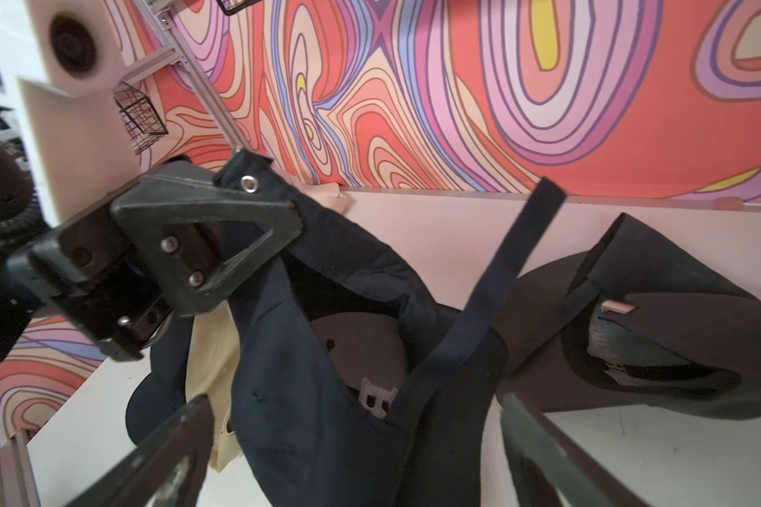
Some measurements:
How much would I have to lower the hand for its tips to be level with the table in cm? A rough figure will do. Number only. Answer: 28
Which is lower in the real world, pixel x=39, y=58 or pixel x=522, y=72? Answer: pixel x=522, y=72
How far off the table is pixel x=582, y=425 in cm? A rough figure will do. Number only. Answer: 0
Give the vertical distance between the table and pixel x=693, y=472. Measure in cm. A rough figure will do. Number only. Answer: 0
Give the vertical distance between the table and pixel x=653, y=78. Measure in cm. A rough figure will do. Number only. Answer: 15
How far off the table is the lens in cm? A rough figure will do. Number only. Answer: 37
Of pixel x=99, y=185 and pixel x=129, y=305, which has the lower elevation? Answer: pixel x=129, y=305
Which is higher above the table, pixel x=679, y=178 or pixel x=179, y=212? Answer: pixel x=179, y=212
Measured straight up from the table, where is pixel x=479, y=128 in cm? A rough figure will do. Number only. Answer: 11
